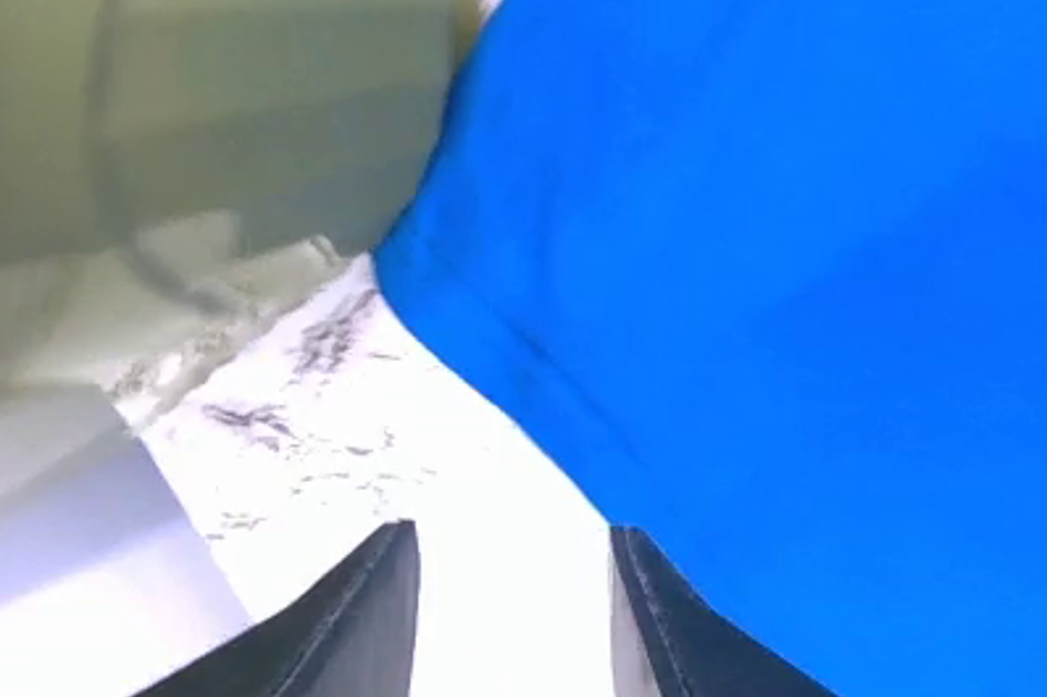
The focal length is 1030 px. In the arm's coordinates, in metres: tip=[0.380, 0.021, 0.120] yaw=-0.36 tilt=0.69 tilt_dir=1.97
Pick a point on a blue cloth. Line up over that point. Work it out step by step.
Blue cloth: pixel (900, 206)
Spot straight below the gripper: (756, 341)
Offset right in the image ≈ 0.029 m
Offset up in the image ≈ 0.034 m
Image right, in the arm's axes = (cos(yaw), sin(yaw)) = (cos(-0.36), sin(-0.36)) = (0.936, -0.352)
Image up, in the arm's axes = (-sin(yaw), cos(yaw)) = (0.352, 0.936)
Move = offset right * image right + offset up * image up = 0.029 * (0.936, -0.352) + 0.034 * (0.352, 0.936) = (0.039, 0.022) m
Target = tip + move = (0.380, 0.021) + (0.039, 0.022) = (0.419, 0.043) m
Distance to move = sqrt(0.039^2 + 0.022^2) = 0.045 m
Lined up before moving (within 0.02 m)? 0.045 >= 0.02, so no
